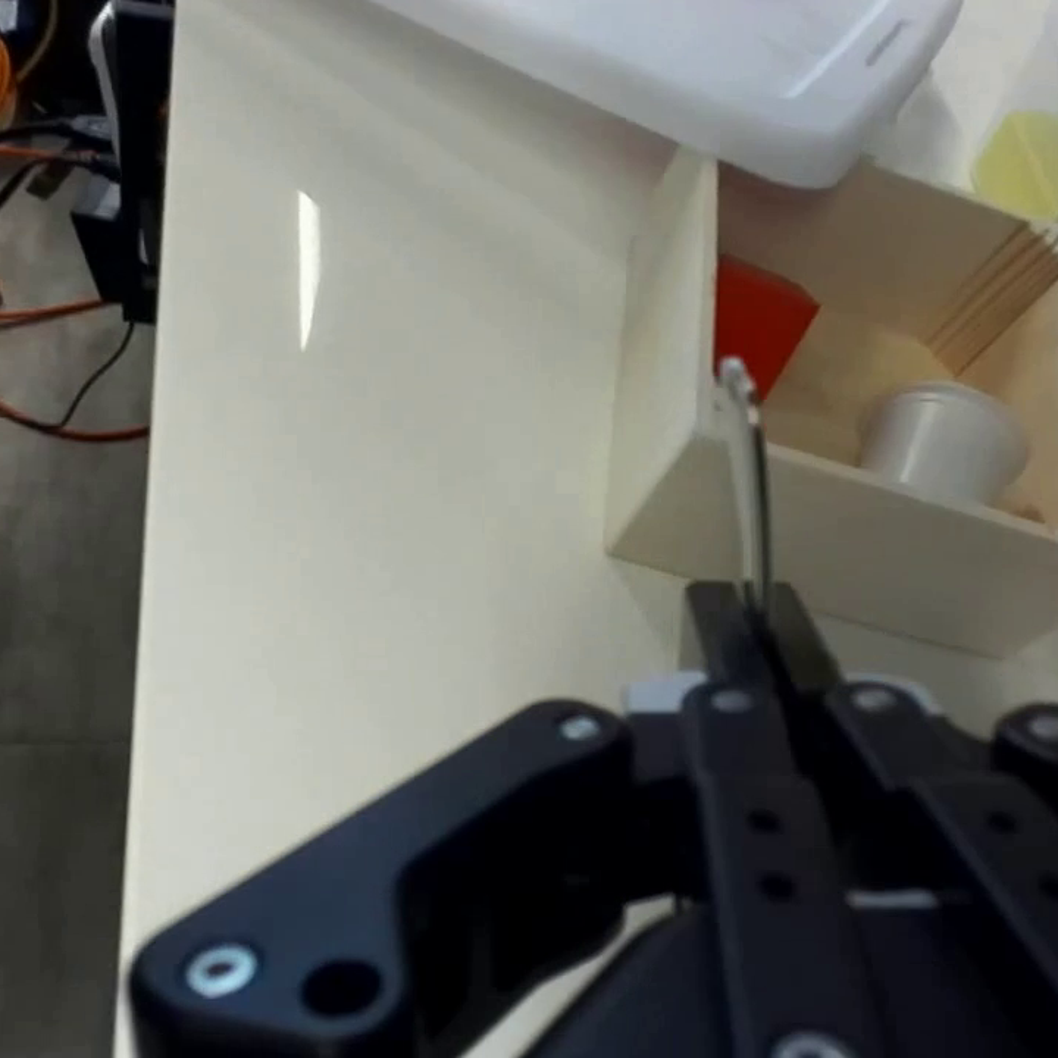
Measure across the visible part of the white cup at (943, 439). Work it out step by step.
True size ≈ 4.5 cm
Opposite edges: (874, 410), (1021, 472)
Size in the image = √((1021 − 874)² + (472 − 410)²) = 160 px
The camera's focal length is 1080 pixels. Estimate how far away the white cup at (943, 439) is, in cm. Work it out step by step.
Depth = focal length × true size / size in the image = 1080 × 4.5 / 160 = 30.4 cm
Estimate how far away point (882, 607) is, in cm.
31.5
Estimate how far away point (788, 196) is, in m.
0.341
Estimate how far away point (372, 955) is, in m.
0.088
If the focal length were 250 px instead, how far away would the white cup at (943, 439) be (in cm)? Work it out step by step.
Depth = focal length × true size / size in the image = 250 × 4.5 / 160 = 7.0 cm
